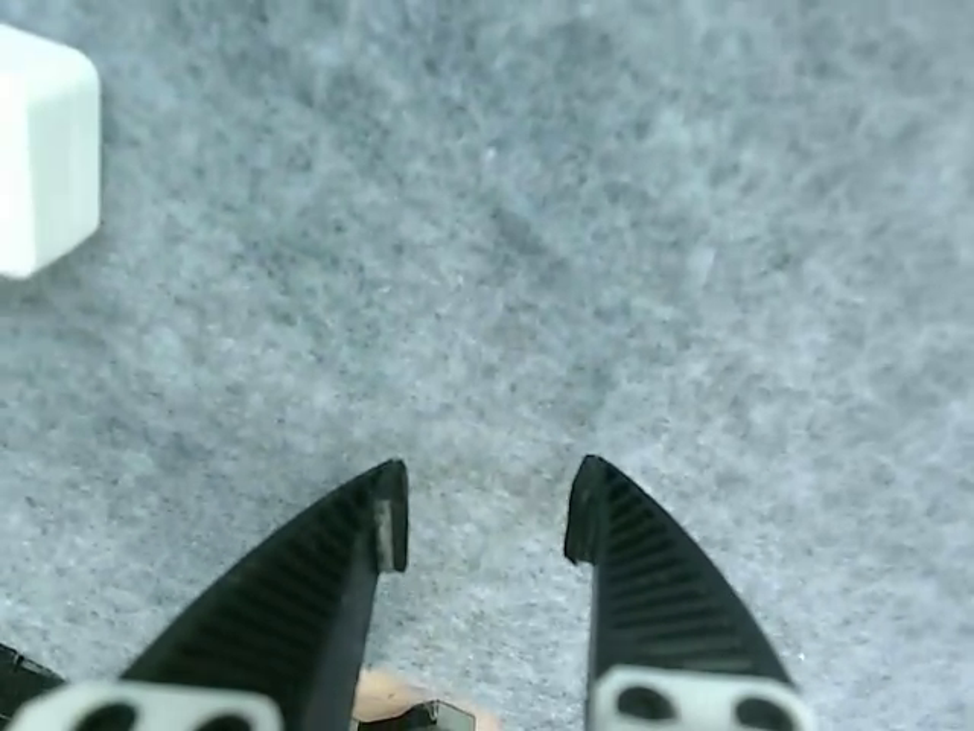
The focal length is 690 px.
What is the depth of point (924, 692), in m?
0.171
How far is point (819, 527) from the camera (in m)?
0.143
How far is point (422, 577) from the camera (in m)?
0.159
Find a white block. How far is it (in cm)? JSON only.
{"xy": [46, 153], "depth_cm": 9.5}
